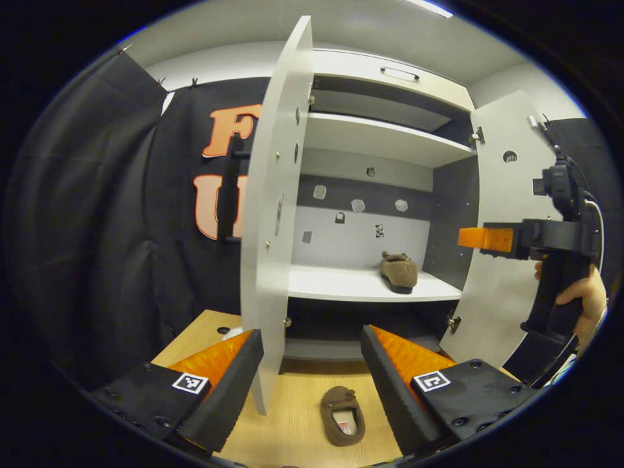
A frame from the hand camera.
Prompt: From the camera, how far is the point at column 348, row 115? No need to be exact.
Response: The depth of the point at column 348, row 115 is 69 cm.

Prompt: If you measured straight from the point at column 458, row 308 to the point at column 348, row 115 with a ruler, what would you get? No need to be exact.
Response: The distance separating the point at column 458, row 308 and the point at column 348, row 115 is roughly 85 cm.

Prompt: Has the point at column 256, row 175 got more than 30 cm of space between it and the camera?
Response: no

Prompt: Check the photo: how much farther is the point at column 158, row 290 than the point at column 458, row 308? No need to be exact.
Response: The distance from the camera to the point at column 158, row 290 exceeds that to the point at column 458, row 308 by 41 cm.

Prompt: What's the depth of the point at column 367, row 117 in this frame? No need to be exact.
Response: The camera sees the point at column 367, row 117 at a depth of 69 cm.

Prompt: How far away from the viewer does the point at column 255, row 97 sit? No need to be exact.
Response: The point at column 255, row 97 has a depth from the camera of 83 cm.

Prompt: Find the distance between the point at column 387, row 142 and the camera. No need to be exact.
Response: Seen from the camera, the point at column 387, row 142 lies at a depth of 53 cm.

